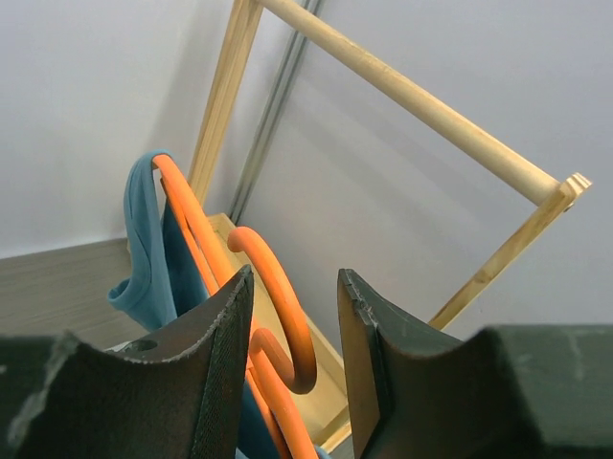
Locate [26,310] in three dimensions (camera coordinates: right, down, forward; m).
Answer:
(-0.488, 0.137, 0.646)

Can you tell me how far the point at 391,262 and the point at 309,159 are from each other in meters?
0.289

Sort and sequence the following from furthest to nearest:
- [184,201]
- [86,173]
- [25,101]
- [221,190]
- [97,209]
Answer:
1. [221,190]
2. [97,209]
3. [86,173]
4. [25,101]
5. [184,201]

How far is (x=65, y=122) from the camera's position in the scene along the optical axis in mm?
615

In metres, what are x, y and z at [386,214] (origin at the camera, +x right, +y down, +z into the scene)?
(0.151, -0.032, 0.716)

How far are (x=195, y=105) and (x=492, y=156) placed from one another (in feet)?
1.894

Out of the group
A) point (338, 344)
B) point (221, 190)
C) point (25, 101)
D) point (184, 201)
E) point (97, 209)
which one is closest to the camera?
point (184, 201)

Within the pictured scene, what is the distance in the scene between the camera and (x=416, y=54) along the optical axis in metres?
0.617

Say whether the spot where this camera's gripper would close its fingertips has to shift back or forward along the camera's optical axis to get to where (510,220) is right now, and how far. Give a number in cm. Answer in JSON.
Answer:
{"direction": "forward", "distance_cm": 41.1}

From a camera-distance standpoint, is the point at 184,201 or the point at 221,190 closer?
the point at 184,201

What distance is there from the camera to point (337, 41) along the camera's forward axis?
48.2 centimetres

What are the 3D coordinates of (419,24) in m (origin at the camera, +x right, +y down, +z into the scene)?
(0.181, -0.336, 0.604)

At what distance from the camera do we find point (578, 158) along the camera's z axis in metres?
0.487

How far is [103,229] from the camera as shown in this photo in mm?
814

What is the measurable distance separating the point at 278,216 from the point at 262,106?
0.265 m

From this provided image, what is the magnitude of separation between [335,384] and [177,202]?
639mm

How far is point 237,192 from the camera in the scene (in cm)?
100.8

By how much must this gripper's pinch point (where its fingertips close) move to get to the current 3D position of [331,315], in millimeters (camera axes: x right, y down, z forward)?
(60, 175, 721)

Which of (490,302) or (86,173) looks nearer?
(490,302)

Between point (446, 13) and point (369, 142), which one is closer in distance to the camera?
point (446, 13)

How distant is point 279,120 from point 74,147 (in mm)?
425

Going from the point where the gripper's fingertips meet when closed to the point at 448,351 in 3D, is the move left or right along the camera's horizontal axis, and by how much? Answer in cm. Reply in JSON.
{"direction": "right", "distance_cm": 1.9}

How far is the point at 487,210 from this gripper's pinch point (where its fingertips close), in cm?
52.1

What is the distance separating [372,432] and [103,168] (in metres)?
0.769

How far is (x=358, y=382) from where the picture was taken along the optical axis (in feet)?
0.322

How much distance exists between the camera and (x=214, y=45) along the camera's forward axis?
2.232ft

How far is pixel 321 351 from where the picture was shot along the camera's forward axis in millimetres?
776
